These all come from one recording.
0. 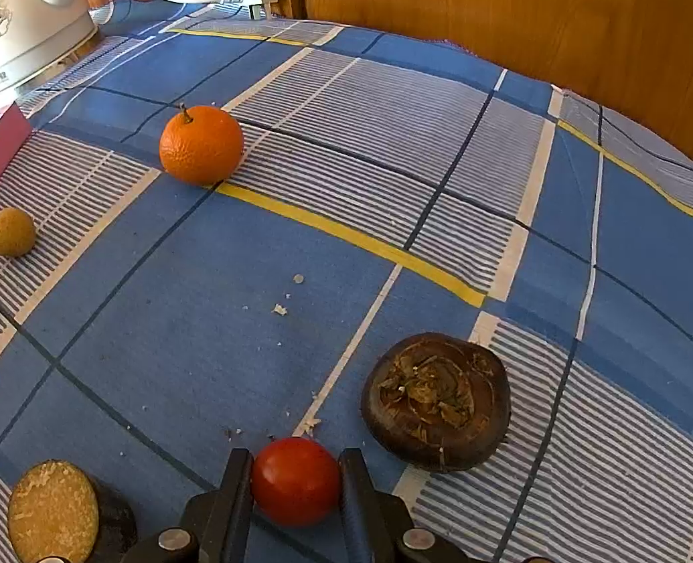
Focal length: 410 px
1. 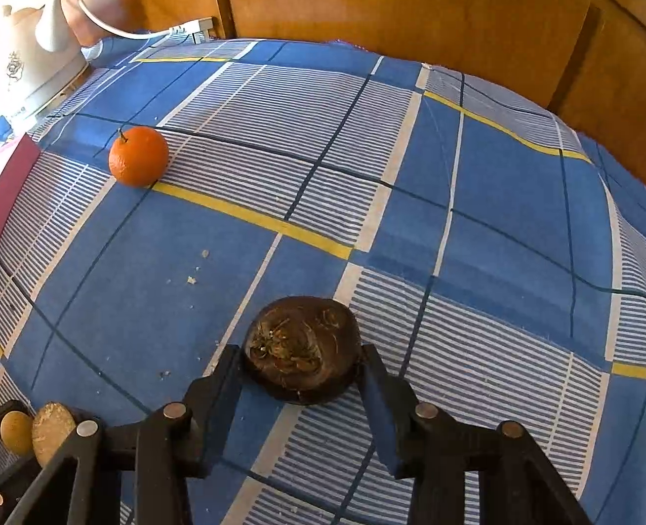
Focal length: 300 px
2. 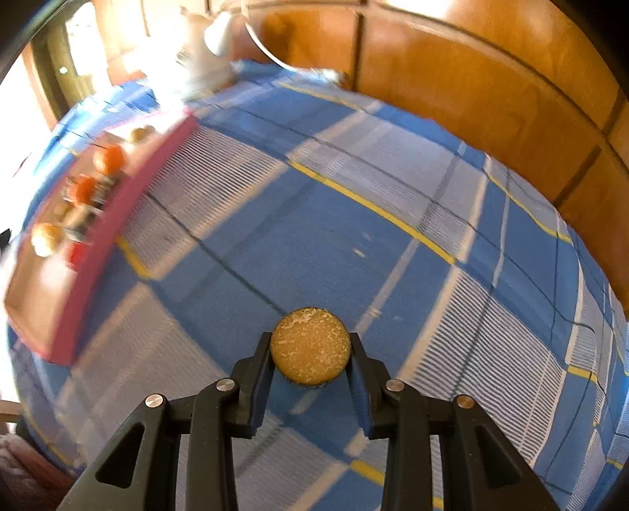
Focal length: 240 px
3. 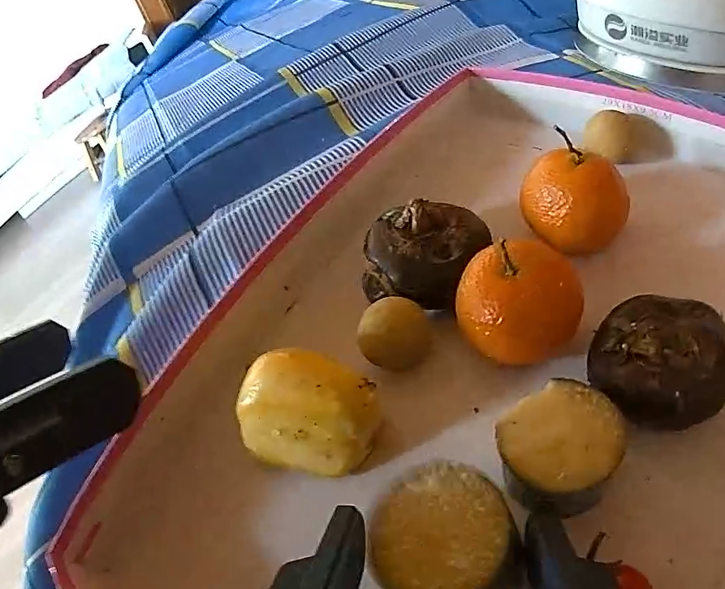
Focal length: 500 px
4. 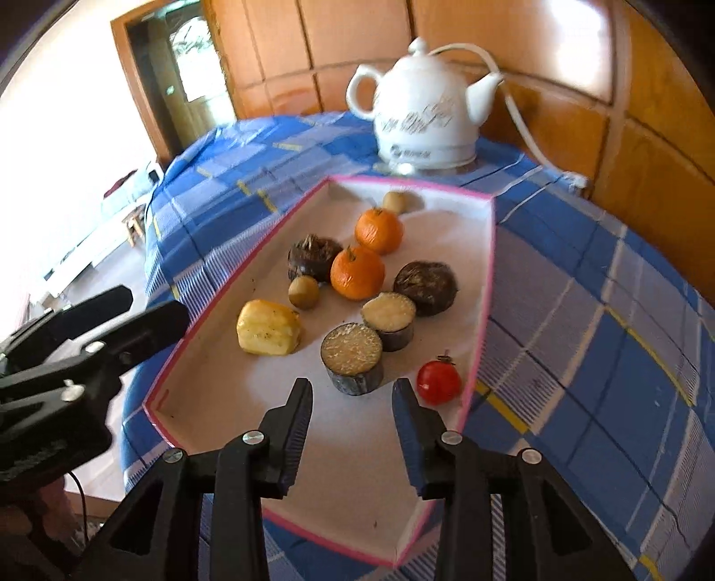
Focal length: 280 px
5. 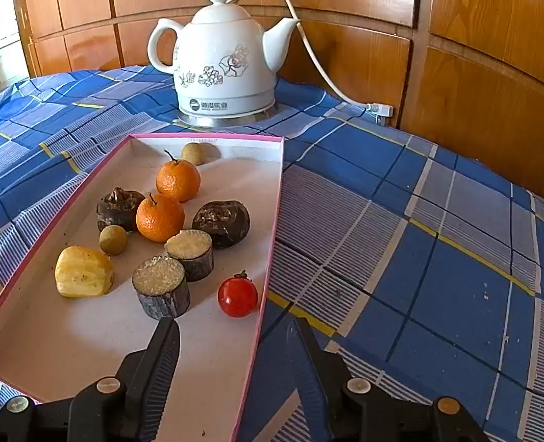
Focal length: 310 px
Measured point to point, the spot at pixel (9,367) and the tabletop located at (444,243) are 386 millimeters apart.
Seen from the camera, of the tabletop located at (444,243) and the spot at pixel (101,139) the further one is the spot at pixel (101,139).
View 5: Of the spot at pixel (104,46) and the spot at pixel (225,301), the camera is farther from the spot at pixel (104,46).
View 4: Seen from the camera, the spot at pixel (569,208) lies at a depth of 259 millimeters.
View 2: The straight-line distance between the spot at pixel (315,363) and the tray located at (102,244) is 186 millimeters.
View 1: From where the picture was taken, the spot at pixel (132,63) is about 259 millimeters away.
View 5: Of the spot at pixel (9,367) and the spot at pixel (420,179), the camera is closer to the spot at pixel (9,367).
